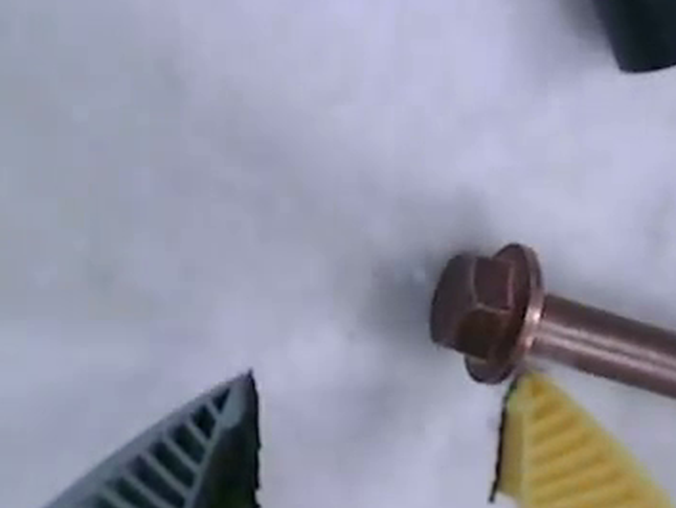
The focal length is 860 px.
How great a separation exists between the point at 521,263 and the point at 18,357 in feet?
0.259

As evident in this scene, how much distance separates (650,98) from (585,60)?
1.2 cm

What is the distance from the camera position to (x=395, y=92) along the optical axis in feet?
0.421

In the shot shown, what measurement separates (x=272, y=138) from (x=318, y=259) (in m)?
0.020

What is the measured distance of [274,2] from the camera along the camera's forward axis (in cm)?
12.4

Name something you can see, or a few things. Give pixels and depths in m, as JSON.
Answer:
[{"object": "copper bolt", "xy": [648, 353], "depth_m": 0.133}]

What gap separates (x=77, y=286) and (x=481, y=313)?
0.062 meters

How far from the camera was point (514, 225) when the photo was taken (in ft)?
0.445

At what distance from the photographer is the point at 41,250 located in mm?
131

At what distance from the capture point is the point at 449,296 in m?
0.133

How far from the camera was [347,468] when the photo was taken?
144mm

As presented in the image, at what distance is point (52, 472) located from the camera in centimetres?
14.0

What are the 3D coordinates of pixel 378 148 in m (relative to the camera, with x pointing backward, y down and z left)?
(-0.130, -0.016, -0.006)

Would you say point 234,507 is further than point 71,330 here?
No

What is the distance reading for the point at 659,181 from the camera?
135 mm

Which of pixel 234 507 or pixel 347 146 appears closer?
pixel 234 507

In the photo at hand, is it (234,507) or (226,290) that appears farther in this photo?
(226,290)

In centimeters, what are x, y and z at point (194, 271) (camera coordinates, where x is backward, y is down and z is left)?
(-13.3, 0.3, 2.2)
